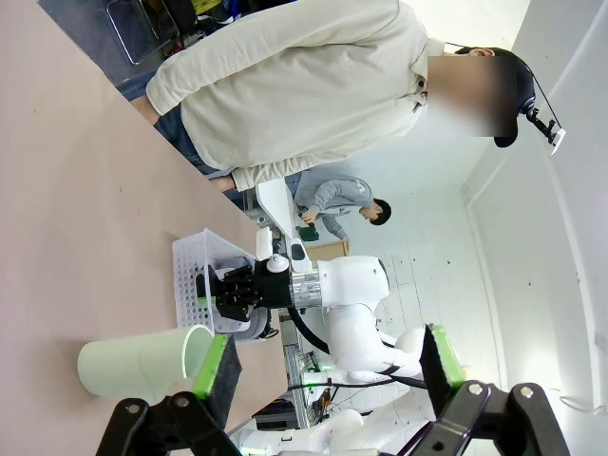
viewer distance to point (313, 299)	2.0 feet
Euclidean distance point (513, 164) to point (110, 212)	9.3 feet
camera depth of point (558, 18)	4.4 feet
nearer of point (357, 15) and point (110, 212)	point (110, 212)
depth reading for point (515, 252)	8.5 feet
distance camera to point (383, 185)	11.6 feet
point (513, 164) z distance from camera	7.9 feet
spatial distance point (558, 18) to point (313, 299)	7.2 feet
